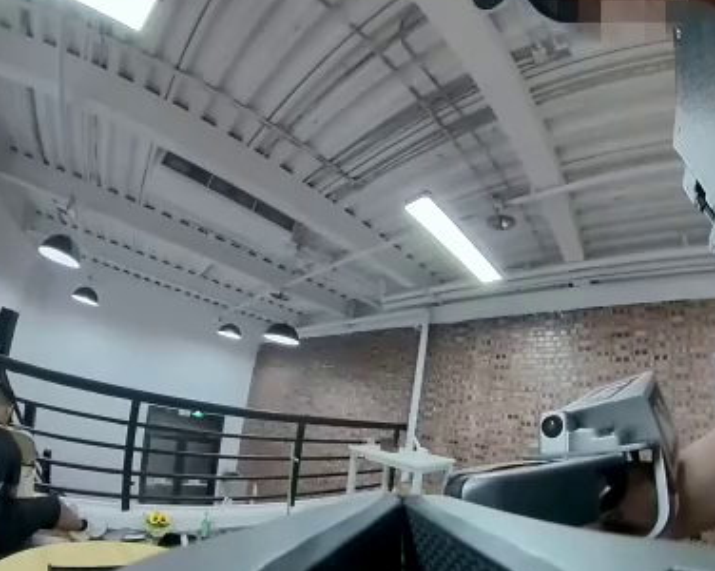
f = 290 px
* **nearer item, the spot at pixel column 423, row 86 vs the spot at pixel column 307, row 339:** the spot at pixel column 423, row 86
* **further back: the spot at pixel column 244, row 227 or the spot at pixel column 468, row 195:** the spot at pixel column 244, row 227
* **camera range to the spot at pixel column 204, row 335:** 653 centimeters
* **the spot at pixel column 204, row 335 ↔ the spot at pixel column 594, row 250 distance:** 801 centimeters
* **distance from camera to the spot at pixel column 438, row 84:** 250 centimeters
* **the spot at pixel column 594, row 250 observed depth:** 360 centimeters
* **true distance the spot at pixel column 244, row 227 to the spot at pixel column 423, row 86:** 320 centimeters
